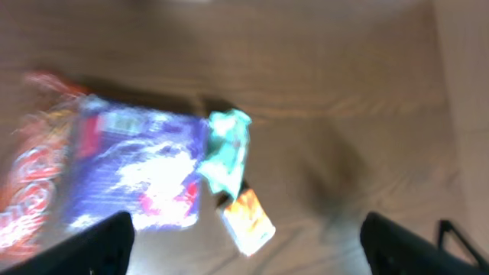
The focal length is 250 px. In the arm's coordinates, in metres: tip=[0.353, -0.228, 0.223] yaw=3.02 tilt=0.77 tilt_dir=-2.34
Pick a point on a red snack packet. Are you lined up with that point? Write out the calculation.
Red snack packet: at (27, 186)
Where the gripper would land if it went straight down: (154, 191)
Gap right in the image ≈ -0.108 m
Gap up in the image ≈ 0.004 m
Image right, in the arm's axes = (cos(yaw), sin(yaw)) = (cos(3.02), sin(3.02)) = (-0.993, 0.121)
Image up, in the arm's axes = (-sin(yaw), cos(yaw)) = (-0.121, -0.993)
Move = gap right × image right + gap up × image up = -0.108 × (-0.993, 0.121) + 0.004 × (-0.121, -0.993) = (0.107, -0.017) m
New position = tip + move = (0.353, -0.228) + (0.107, -0.017) = (0.460, -0.245) m
Length of the move = √(0.107² + (-0.017)²) = 0.108 m
Lined up (within 0.02 m)? 0.108 ≥ 0.02, so no
